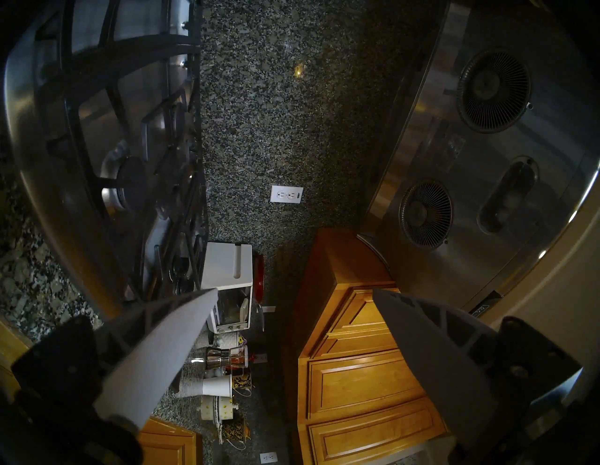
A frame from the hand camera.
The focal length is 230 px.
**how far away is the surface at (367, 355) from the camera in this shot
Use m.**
1.291 m

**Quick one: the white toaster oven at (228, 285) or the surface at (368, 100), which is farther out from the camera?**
the white toaster oven at (228, 285)

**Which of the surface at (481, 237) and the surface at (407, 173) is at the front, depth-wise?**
the surface at (481, 237)

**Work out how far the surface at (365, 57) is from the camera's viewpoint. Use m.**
0.548 m

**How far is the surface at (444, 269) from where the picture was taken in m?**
0.591 m

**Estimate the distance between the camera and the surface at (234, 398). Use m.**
1.411 m

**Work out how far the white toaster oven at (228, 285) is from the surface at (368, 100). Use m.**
0.732 m

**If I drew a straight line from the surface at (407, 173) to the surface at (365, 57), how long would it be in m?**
0.366 m

